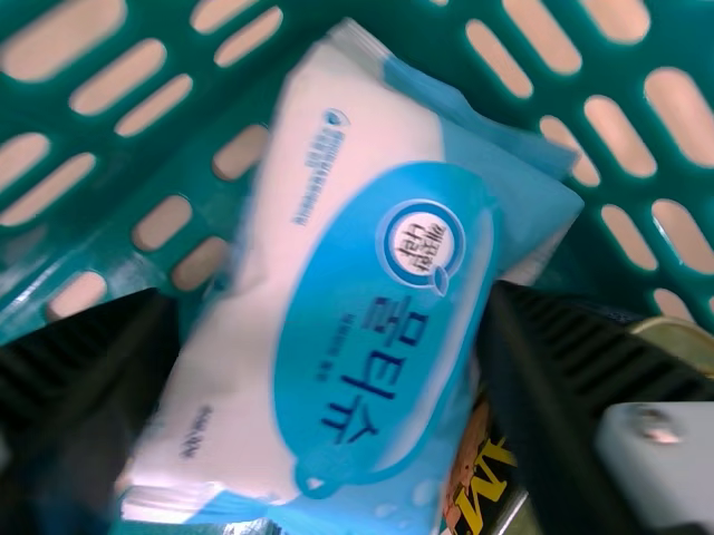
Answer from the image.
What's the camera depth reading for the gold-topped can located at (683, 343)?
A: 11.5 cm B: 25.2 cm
A
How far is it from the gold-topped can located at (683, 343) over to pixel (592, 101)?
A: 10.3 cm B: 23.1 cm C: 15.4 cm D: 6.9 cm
D
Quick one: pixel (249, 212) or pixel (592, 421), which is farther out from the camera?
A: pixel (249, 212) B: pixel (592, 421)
A
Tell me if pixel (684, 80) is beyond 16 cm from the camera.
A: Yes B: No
B
